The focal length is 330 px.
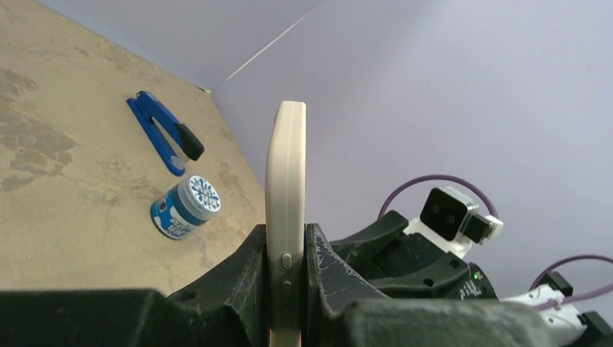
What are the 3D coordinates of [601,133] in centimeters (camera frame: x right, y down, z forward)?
(59.7, -8.0, 65.9)

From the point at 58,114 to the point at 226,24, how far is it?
0.471m

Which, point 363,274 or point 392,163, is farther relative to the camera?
point 392,163

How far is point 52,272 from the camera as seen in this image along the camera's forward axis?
287 millimetres

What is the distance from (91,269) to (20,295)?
34.8 centimetres

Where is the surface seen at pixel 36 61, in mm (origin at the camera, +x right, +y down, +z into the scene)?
(-345, -143, 418)

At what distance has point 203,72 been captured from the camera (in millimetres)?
866

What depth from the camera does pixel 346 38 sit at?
84.4cm

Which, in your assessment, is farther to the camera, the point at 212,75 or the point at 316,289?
the point at 212,75

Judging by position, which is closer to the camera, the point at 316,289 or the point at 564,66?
the point at 316,289

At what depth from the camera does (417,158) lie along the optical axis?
767 millimetres

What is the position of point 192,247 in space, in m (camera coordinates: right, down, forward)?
(-0.163, 0.106, 0.471)

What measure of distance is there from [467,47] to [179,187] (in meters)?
0.696

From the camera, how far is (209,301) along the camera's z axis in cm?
6.7

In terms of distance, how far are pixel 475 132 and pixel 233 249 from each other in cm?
57.5

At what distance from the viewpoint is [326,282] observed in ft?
0.265

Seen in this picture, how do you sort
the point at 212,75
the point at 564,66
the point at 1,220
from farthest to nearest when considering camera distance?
the point at 212,75, the point at 564,66, the point at 1,220

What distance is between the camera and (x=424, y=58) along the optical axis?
78.0 cm

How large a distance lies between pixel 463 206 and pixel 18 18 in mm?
595

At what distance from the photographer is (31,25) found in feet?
1.482

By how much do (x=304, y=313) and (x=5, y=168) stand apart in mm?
345

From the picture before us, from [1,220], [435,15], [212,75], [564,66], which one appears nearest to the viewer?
[1,220]

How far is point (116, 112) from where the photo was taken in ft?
1.647
